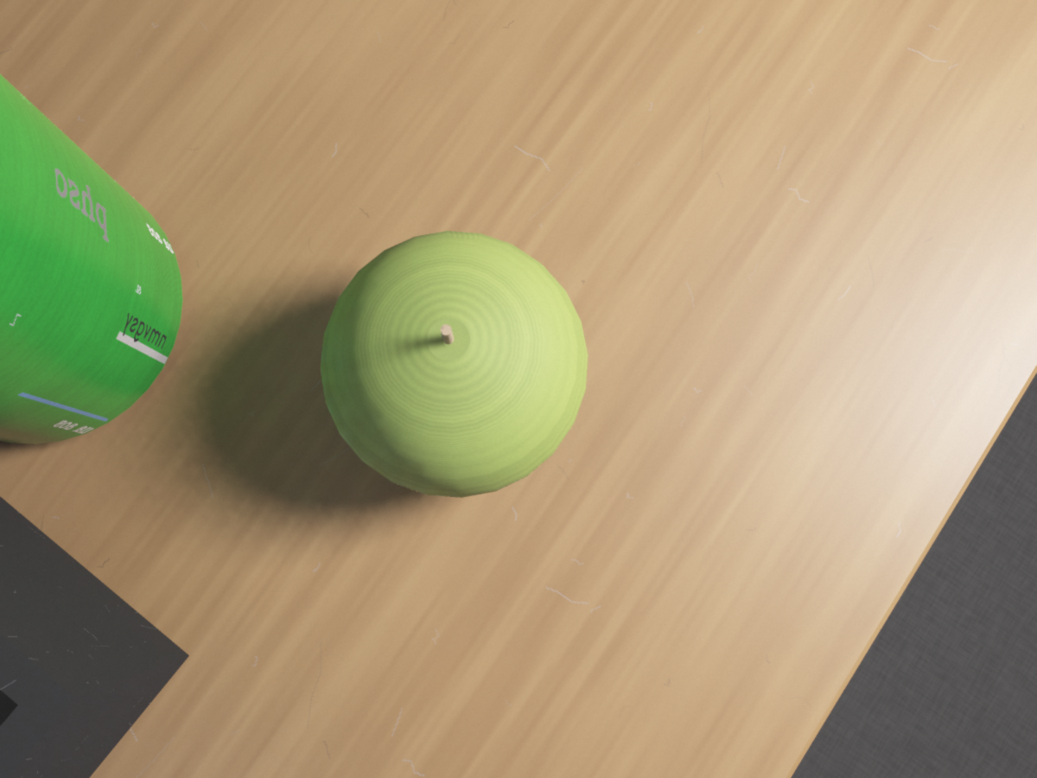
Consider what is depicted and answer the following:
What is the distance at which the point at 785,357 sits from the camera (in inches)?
11.51

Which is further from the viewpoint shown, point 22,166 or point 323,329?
point 323,329

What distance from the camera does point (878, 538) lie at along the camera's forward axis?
0.932 ft

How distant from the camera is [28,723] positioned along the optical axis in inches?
7.88

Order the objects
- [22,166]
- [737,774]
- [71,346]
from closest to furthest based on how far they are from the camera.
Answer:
[22,166] → [71,346] → [737,774]

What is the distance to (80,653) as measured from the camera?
0.732ft

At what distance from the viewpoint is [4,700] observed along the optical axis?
0.884 ft

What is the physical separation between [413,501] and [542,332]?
0.080 metres

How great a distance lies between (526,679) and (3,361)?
163mm

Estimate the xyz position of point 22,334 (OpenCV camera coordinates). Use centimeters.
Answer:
(-10.9, -1.2, 20.7)

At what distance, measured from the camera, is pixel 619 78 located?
306 millimetres

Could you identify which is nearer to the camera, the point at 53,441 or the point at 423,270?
the point at 423,270

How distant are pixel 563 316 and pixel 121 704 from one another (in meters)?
0.151

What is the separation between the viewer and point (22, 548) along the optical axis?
0.257 metres

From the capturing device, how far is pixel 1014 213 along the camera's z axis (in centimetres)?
30.1

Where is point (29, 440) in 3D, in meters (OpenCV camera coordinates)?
(-0.140, 0.015, 0.270)

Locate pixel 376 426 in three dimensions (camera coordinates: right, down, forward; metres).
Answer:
(-0.035, 0.009, 0.230)

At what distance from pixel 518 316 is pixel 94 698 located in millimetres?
132

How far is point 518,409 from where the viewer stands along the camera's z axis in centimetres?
22.8

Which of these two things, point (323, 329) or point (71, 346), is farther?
point (323, 329)

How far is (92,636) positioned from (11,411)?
6.0 centimetres

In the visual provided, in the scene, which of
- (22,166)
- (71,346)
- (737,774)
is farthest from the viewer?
(737,774)

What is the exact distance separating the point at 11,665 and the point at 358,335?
0.342ft
